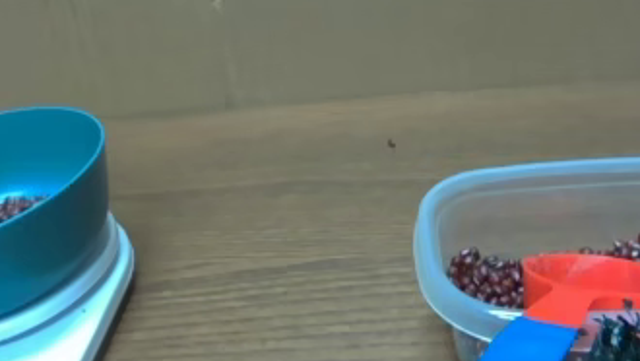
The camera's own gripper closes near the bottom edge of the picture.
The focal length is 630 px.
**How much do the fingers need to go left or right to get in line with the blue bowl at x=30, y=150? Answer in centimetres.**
Something like 17.9 centimetres left.

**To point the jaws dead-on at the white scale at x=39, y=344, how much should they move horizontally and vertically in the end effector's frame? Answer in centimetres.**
It's 13.3 centimetres left and 17.8 centimetres down.

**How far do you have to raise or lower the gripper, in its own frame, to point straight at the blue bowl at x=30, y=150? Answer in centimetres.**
Go 12.6 centimetres down.

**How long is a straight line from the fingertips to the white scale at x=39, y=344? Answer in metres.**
0.292 metres in a straight line.

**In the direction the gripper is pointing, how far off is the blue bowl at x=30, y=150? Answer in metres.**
0.321 metres.

